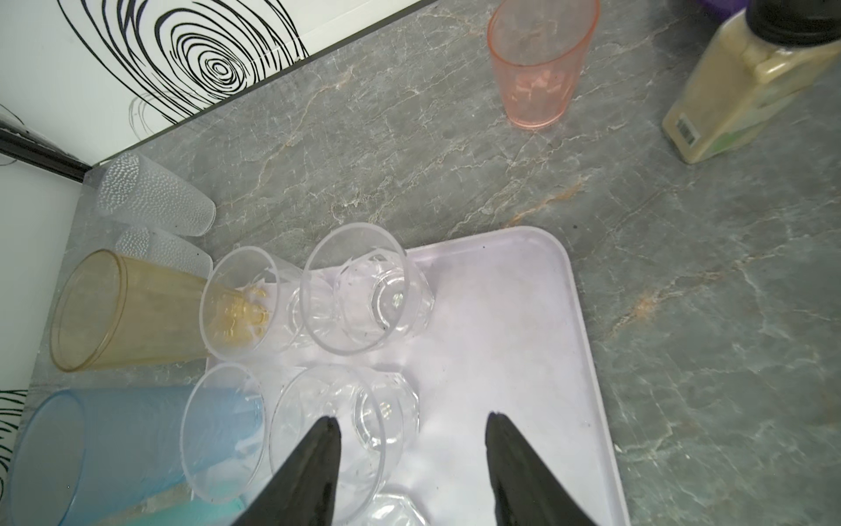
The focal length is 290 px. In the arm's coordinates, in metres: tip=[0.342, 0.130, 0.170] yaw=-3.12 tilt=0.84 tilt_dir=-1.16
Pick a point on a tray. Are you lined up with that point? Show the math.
Tray: pixel (500, 353)
Going straight down, the gripper lands at: (485, 385)
Offset right in the picture ≈ 0.014 m
Offset up in the picture ≈ 0.023 m
Picture right, in the arm's axes = (cos(yaw), sin(yaw)) = (cos(-3.12), sin(-3.12)) = (-1.000, -0.022)
Picture up, in the arm's axes = (-sin(yaw), cos(yaw)) = (0.022, -1.000)
Move = offset right * picture right + offset up * picture up = 0.014 * (-1.000, -0.022) + 0.023 * (0.022, -1.000) = (-0.013, -0.023) m
New position = tip + move = (0.342, 0.130) + (-0.013, -0.023) = (0.329, 0.107) m
Length of the move = sqrt((-0.013)^2 + (-0.023)^2) = 0.026 m
Lined up (within 0.02 m)? 0.026 >= 0.02, so no
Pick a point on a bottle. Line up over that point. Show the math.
Bottle: pixel (754, 57)
Going straight down, the gripper lands at: (485, 385)
Offset right in the picture ≈ 0.161 m
Offset up in the picture ≈ 0.157 m
Picture right, in the arm's axes = (cos(yaw), sin(yaw)) = (cos(-3.12), sin(-3.12)) = (-1.000, -0.022)
Picture up, in the arm's axes = (-sin(yaw), cos(yaw)) = (0.022, -1.000)
Move = offset right * picture right + offset up * picture up = 0.161 * (-1.000, -0.022) + 0.157 * (0.022, -1.000) = (-0.158, -0.161) m
New position = tip + move = (0.342, 0.130) + (-0.158, -0.161) = (0.184, -0.031) m
Length of the move = sqrt((-0.158)^2 + (-0.161)^2) = 0.226 m
Already lined up (within 0.02 m)? 0.226 >= 0.02, so no
